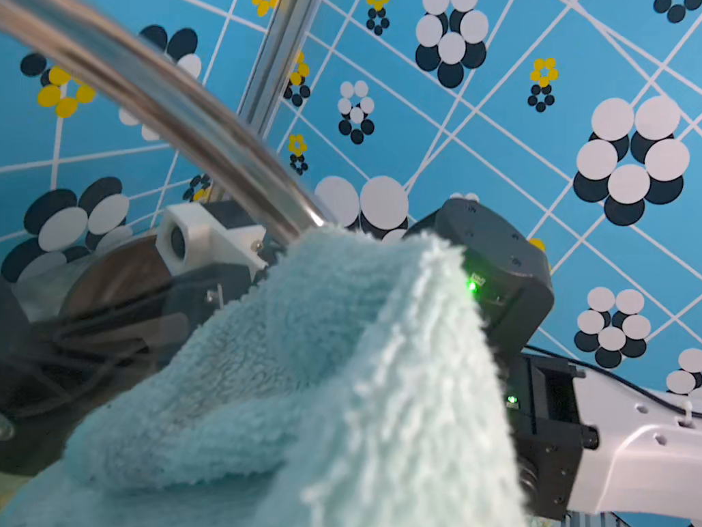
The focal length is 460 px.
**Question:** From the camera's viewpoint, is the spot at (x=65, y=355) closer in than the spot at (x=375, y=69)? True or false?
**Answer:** true

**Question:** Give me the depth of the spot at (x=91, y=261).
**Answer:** It's about 611 mm away.

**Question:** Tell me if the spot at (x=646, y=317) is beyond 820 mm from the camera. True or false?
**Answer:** false

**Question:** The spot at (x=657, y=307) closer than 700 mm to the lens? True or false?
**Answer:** true

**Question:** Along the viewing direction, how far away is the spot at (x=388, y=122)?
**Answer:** Depth: 633 mm.

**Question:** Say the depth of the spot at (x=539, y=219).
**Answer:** The depth is 585 mm.

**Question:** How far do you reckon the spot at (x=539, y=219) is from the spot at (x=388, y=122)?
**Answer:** 241 mm or so.

